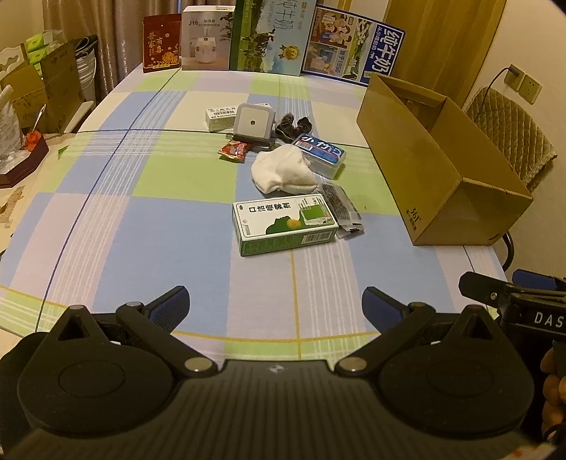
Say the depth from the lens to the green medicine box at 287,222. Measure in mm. 301 millimetres from the camera.
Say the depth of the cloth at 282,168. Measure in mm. 342 millimetres from the camera.
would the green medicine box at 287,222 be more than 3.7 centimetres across Yes.
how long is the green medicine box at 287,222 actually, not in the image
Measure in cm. Probably 11.7 centimetres.
